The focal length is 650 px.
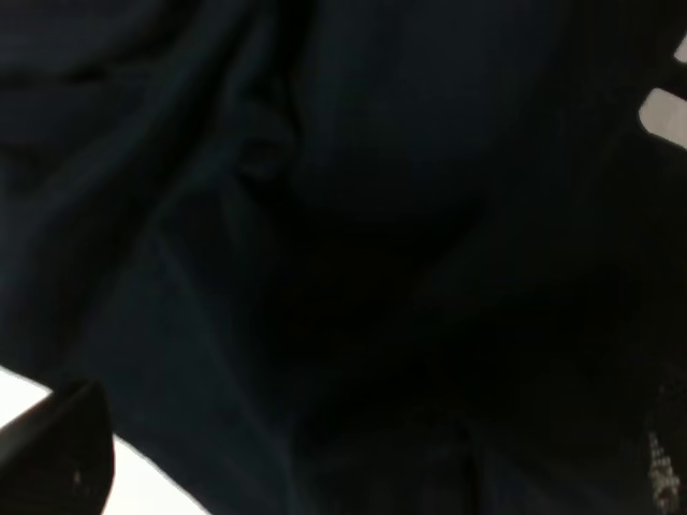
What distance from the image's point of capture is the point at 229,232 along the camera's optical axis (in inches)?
7.37

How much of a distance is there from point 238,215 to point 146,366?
0.054 m

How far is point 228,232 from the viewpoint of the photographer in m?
0.187

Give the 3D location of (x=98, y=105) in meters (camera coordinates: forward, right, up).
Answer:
(0.200, -0.074, 0.045)

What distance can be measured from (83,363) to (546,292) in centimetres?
13.9

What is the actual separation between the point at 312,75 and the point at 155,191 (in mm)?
58

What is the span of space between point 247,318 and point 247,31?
0.263 feet

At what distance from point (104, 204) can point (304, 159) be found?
62 millimetres

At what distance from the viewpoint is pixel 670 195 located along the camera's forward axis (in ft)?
0.565

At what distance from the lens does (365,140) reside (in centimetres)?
17.9

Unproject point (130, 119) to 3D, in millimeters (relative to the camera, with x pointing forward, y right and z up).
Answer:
(196, -63, 40)

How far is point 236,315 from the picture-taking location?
0.186 m

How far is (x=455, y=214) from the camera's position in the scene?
0.182 m

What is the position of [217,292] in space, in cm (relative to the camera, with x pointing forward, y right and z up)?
(18.6, -3.6, -1.1)

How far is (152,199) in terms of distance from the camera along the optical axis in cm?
19.4

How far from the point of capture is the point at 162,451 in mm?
198

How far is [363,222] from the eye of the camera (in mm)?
185

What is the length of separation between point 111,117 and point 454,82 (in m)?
0.103
